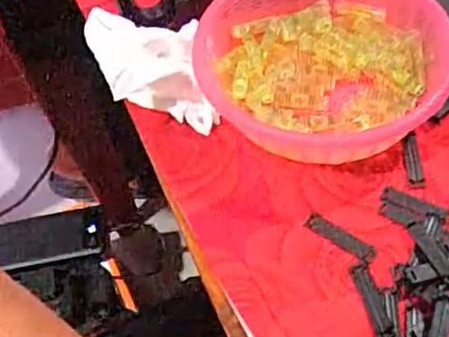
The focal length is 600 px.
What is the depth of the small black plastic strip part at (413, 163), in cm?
38.6
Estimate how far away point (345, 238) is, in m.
0.354
